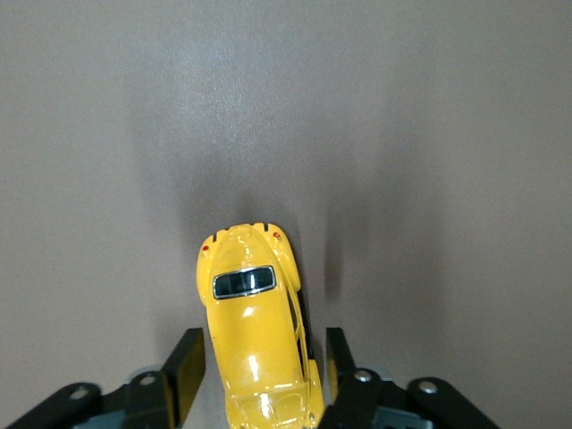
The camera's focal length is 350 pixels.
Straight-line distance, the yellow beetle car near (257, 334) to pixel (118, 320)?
~7.9 cm
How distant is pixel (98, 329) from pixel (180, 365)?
~7.8 cm
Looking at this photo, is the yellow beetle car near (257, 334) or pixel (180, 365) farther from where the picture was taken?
the yellow beetle car near (257, 334)
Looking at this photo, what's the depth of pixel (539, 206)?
~17.3 cm
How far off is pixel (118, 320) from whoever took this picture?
~17.7 cm
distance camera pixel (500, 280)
~17.8 cm
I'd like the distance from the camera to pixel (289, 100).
~16.5 cm
